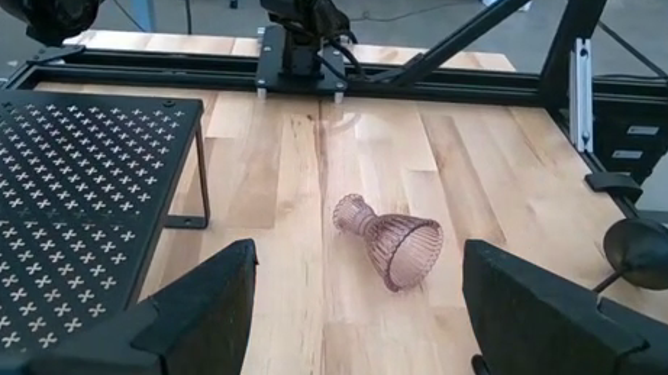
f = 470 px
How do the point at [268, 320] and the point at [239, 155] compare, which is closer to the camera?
point at [268, 320]

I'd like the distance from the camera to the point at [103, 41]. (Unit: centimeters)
72.1

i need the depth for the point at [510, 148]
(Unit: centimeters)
59.9

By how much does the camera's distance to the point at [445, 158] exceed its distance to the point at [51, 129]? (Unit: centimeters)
25.4

